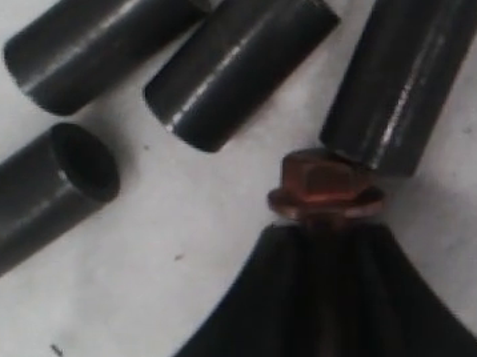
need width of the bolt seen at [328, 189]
1.2 cm
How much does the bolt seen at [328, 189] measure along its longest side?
1.6 cm
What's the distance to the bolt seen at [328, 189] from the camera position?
10.6 cm
